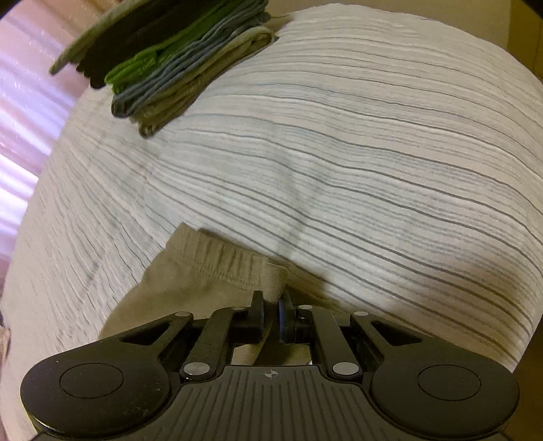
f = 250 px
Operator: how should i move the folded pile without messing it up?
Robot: support it from underneath and keep it level
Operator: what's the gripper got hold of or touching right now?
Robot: an olive-beige piece of fabric
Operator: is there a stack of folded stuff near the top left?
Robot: yes, there is
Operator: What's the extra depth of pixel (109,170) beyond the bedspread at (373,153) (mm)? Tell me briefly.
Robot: Close to 236 mm.
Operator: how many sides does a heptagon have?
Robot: seven
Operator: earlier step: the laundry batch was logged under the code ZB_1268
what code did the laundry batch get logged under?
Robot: ZB_1268
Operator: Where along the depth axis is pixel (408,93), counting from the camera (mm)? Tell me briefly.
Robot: 182 mm, roughly.
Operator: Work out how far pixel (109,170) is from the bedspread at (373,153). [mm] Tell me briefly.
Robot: 469 mm
